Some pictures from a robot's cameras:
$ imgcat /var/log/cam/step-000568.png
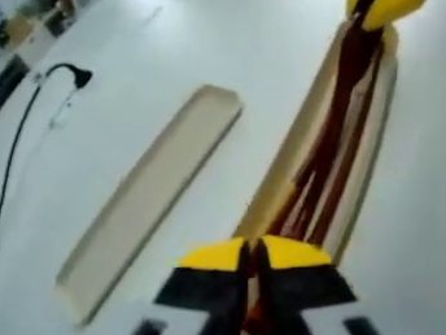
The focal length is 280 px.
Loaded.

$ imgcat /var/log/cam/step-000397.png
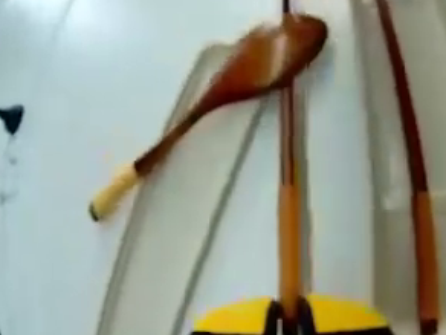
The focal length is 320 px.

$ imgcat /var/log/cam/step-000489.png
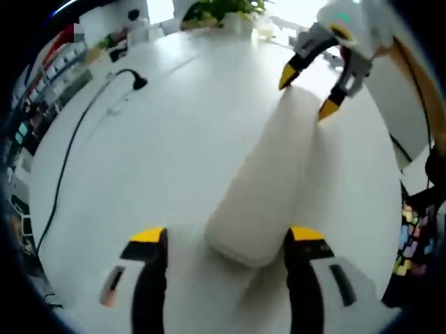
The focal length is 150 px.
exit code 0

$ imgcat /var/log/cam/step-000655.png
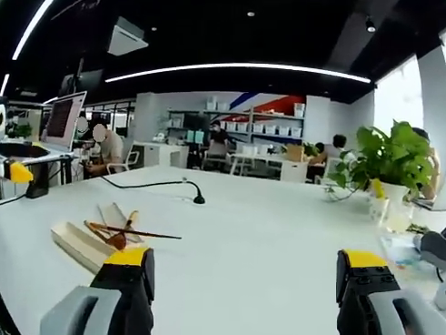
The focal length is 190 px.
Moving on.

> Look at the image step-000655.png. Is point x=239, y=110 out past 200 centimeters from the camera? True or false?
True.
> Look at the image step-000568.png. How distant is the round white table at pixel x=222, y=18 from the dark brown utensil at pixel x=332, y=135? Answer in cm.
25.0 centimeters.
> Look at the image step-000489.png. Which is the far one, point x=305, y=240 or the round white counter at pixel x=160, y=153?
The round white counter at pixel x=160, y=153.
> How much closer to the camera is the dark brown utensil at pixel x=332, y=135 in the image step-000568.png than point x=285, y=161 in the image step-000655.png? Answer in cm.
259.5 centimeters.
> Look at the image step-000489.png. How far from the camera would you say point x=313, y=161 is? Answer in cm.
15.2 centimeters.
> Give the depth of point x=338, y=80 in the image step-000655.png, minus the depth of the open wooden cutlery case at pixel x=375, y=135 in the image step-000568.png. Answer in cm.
351.5 centimeters.
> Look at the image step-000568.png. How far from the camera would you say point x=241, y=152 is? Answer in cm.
19.6 centimeters.
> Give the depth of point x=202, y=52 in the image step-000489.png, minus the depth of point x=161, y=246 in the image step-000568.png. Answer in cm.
16.1 centimeters.
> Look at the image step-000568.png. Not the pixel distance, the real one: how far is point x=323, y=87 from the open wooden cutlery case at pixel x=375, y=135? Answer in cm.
4.7 centimeters.
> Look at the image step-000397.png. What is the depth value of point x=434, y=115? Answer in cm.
12.2 centimeters.
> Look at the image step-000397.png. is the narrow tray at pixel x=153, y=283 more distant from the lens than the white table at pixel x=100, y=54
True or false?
False.
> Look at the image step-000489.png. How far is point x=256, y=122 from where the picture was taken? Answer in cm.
18.1 centimeters.
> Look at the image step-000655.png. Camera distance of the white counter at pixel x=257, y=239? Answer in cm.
39.4 centimeters.
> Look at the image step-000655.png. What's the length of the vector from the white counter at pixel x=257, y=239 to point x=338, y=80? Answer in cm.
481.1 centimeters.
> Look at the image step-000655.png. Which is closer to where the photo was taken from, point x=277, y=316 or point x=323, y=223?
Point x=277, y=316.
